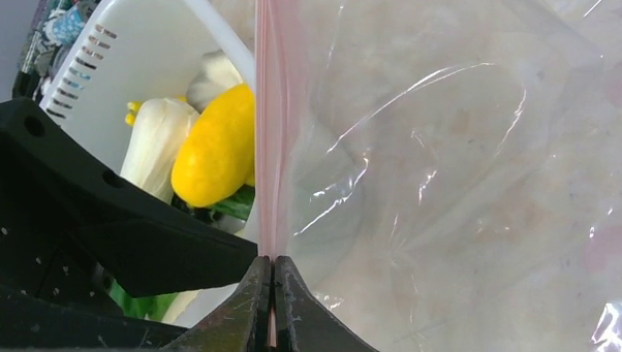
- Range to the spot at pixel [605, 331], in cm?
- Looks like 25.3 cm.
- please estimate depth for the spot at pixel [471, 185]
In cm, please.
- Looks like 31.4 cm.
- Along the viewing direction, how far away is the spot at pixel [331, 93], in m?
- Around 0.399 m.
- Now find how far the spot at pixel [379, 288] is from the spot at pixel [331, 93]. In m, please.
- Approximately 0.173 m.
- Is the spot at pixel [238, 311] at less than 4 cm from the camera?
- No.
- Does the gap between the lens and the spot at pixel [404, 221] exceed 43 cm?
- No.
